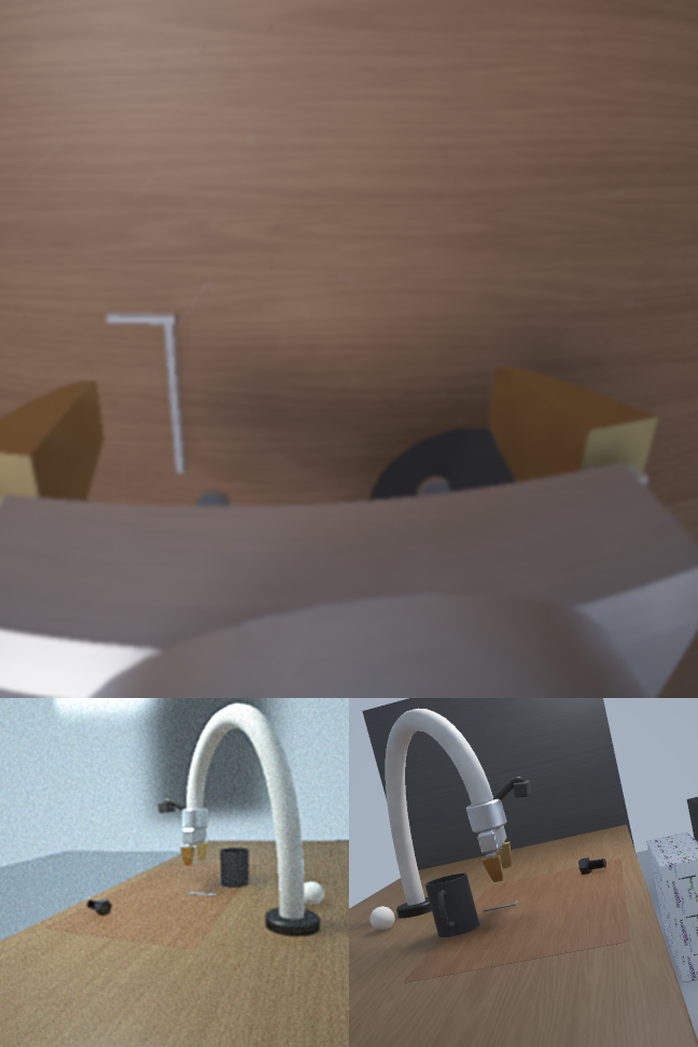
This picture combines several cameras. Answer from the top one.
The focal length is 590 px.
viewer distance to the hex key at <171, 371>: 20.3 cm.
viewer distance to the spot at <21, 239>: 18.4 cm.
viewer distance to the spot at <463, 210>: 19.6 cm.
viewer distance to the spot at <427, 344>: 21.3 cm.
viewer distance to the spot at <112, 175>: 17.9 cm.
